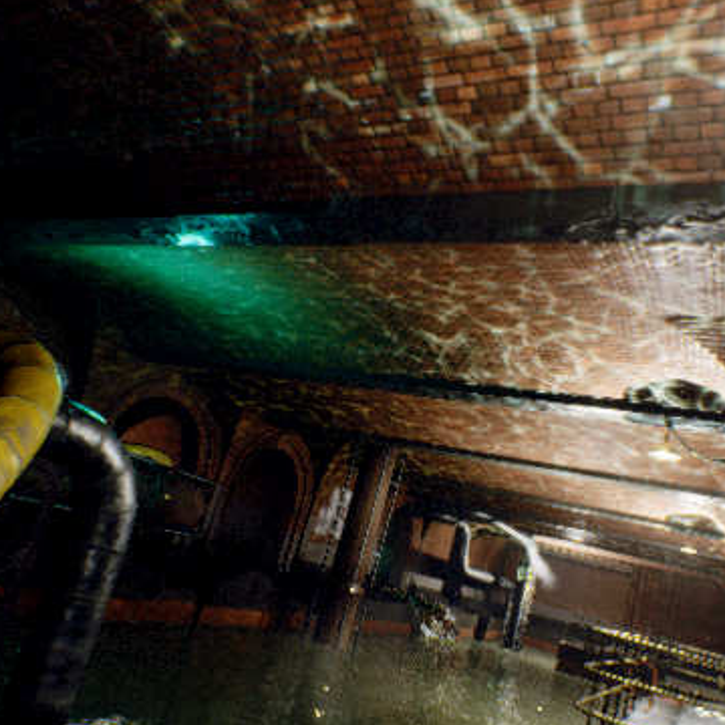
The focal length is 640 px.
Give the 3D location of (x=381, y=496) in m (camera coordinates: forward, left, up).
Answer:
(18.56, -0.60, -3.98)

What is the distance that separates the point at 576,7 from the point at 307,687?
56.6 feet

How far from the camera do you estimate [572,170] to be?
4.81 m

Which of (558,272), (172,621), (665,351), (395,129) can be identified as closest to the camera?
(395,129)

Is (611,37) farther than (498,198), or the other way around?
(498,198)

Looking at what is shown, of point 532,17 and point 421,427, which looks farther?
point 421,427

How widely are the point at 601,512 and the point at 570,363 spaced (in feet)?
35.7

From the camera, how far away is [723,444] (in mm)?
10662

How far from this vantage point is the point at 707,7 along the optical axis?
11.8 ft

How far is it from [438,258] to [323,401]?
938cm

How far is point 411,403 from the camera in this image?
13.9m

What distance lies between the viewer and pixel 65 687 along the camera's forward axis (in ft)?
20.3

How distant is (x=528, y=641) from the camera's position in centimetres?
3810

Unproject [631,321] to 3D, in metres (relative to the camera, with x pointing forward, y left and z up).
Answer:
(7.43, -3.15, 0.45)

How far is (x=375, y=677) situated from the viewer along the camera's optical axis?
921 inches

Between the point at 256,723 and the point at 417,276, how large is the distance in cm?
1565

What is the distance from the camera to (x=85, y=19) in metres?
5.33

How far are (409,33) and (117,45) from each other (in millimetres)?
2539

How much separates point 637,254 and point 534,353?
322cm

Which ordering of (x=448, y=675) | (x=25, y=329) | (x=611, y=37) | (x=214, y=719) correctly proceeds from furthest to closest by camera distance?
(x=448, y=675) > (x=214, y=719) > (x=25, y=329) > (x=611, y=37)

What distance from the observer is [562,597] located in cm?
4023

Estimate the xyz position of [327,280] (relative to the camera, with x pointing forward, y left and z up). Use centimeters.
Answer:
(881, 45, 106)

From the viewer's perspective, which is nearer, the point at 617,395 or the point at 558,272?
the point at 558,272
